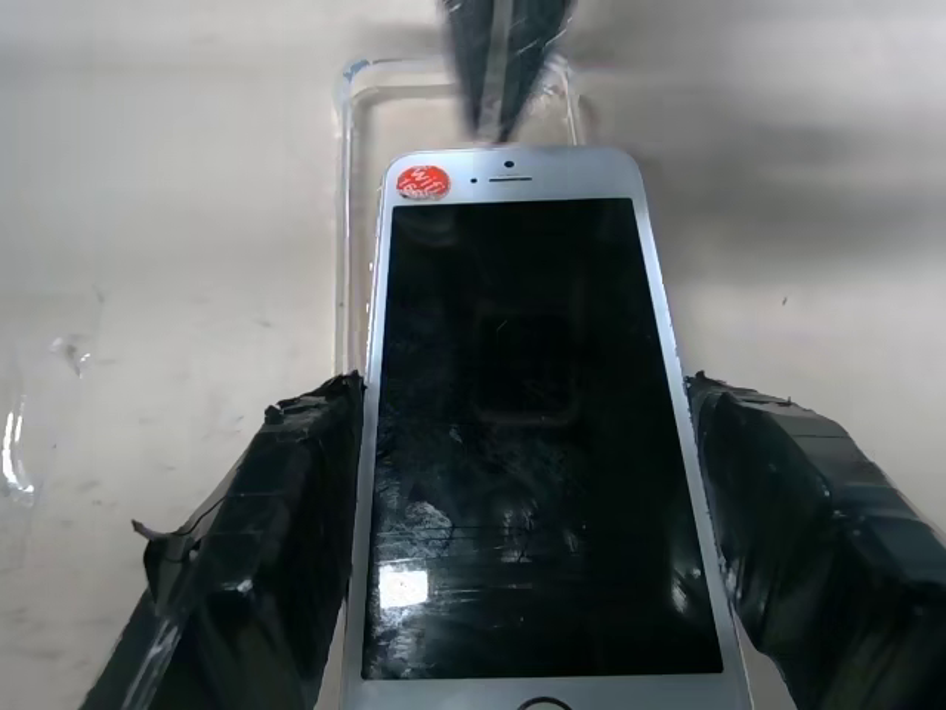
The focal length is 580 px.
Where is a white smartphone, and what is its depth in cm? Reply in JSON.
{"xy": [518, 445], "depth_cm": 9.4}
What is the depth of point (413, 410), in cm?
9.8
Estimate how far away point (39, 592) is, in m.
0.103
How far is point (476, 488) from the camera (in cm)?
9.1
